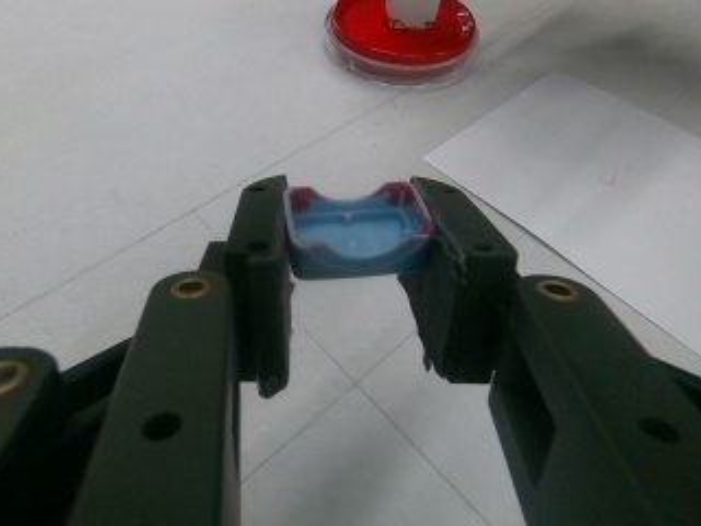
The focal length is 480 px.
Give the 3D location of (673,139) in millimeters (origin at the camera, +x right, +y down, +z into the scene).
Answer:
(149, -57, 231)

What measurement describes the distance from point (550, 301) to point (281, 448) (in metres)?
0.09

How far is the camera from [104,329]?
0.491 ft

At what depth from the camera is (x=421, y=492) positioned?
131 millimetres

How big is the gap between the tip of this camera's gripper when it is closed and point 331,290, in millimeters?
60

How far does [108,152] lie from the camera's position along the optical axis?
0.646 feet

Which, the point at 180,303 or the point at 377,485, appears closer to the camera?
the point at 180,303

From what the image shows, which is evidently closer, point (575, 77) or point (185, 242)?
point (185, 242)

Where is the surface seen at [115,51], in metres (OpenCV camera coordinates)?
(-0.124, -0.111, 0.240)

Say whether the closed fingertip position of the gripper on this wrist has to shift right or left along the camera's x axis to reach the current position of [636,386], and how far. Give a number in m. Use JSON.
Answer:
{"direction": "right", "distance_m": 0.037}

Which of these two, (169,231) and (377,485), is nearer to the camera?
(377,485)

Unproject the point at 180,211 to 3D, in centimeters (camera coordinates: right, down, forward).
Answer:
(-6.7, -2.0, 18.2)

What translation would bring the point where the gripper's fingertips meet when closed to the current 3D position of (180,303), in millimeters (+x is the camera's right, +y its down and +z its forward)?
(-22, 11, -38)

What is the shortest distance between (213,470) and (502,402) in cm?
5.2

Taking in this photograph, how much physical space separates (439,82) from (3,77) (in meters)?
0.22

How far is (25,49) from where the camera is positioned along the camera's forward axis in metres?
0.23

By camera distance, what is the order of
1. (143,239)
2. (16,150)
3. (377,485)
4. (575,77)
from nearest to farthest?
(377,485)
(143,239)
(16,150)
(575,77)

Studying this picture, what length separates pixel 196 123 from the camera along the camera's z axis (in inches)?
8.34

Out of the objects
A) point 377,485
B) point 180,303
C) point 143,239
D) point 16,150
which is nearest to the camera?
point 180,303

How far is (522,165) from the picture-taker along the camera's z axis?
0.695 ft

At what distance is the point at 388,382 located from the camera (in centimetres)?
14.9

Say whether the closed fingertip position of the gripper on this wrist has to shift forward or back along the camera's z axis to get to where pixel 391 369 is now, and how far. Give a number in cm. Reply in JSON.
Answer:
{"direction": "forward", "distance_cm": 4.4}

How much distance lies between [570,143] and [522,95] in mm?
38

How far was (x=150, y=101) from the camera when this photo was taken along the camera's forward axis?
21.9cm

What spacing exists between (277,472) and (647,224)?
17.0cm

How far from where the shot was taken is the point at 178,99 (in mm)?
221

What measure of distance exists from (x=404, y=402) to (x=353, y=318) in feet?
0.10
